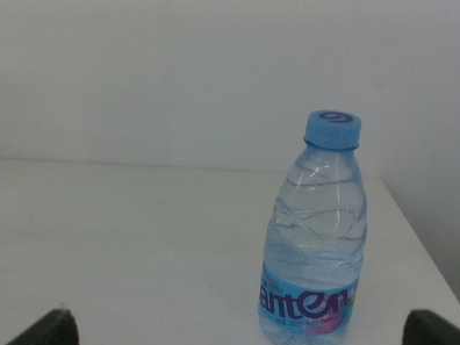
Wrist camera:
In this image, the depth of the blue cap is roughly 0.304 meters.
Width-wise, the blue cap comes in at 0.030 meters.
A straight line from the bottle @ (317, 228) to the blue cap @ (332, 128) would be 0.063 meters long.
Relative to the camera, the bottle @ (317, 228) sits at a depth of 0.327 meters.
